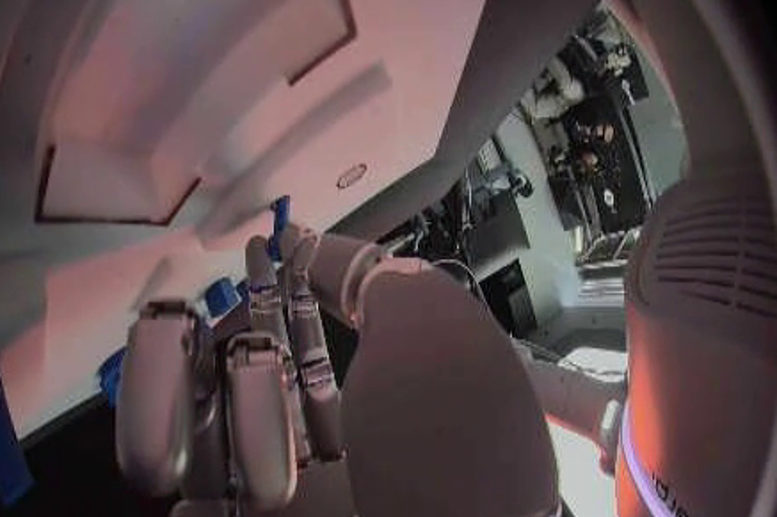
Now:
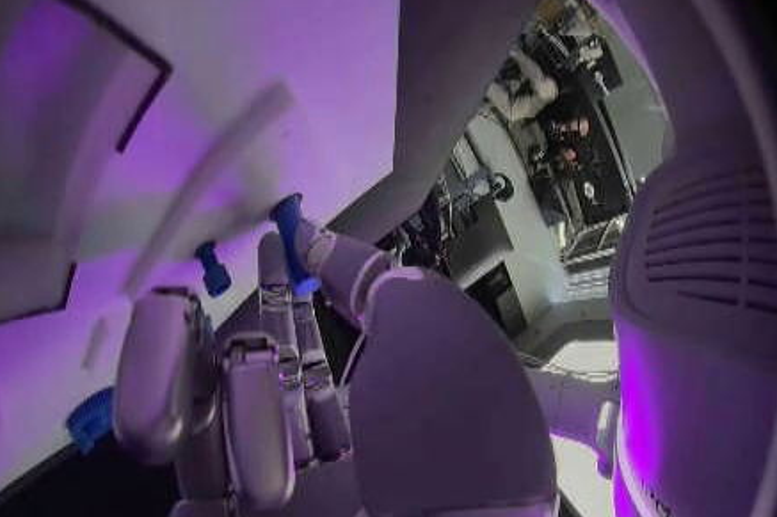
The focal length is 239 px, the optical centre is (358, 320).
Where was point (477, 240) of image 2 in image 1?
[494, 235]
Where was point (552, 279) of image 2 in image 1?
[565, 283]
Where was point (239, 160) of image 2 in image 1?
[334, 124]
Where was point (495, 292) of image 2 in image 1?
[508, 288]
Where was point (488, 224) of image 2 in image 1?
[505, 220]
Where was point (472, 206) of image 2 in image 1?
[491, 200]
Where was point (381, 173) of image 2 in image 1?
[423, 157]
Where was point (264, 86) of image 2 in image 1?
[370, 65]
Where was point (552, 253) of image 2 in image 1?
[567, 256]
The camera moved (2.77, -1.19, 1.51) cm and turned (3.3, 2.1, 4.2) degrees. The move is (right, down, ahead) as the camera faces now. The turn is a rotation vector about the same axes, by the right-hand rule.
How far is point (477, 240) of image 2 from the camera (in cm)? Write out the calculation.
Match in image 1: (494, 235)
Lens distortion: too large to triangulate
Depth by eye ≈ 136.2 cm
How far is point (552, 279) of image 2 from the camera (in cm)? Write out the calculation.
Match in image 1: (565, 283)
Lens distortion: too large to triangulate
Depth by eye ≈ 264.3 cm
